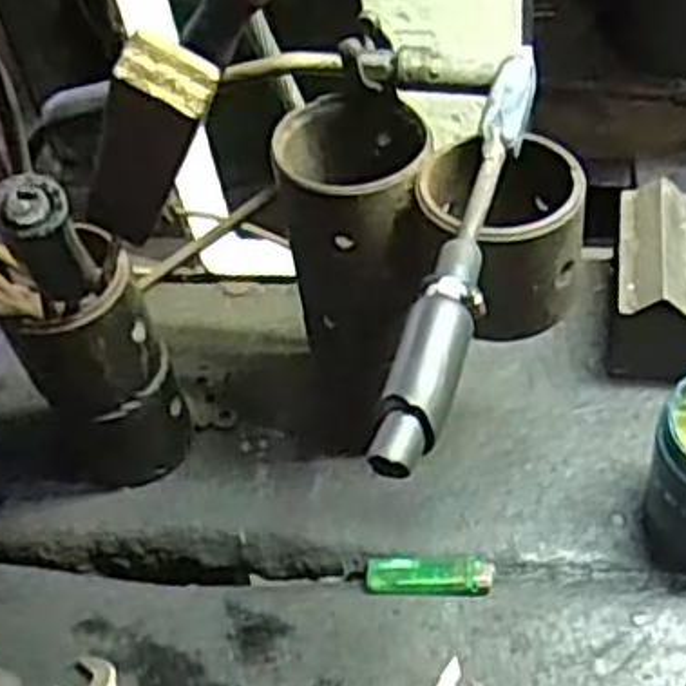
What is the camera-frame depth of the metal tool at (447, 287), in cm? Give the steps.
Opposite edges: (531, 47), (390, 478)
Real span parallel to the image plane ≈ 22.0 cm
Span in the image = √((531 − 390)² + (478 − 47)²) = 453 px
Focal length ≈ 1050 px
Distance = focal length × real span ÷ span in the image = 1050 × 22.0 ÷ 453 = 51.0 cm
